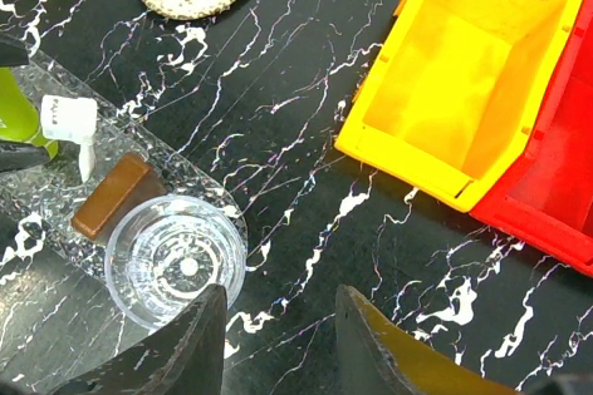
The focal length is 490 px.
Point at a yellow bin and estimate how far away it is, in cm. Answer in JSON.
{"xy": [447, 104], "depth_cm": 42.7}
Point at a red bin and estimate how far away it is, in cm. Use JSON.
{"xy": [592, 187], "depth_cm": 43.3}
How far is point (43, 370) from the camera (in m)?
0.368
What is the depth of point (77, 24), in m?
0.398
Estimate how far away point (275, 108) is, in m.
0.410
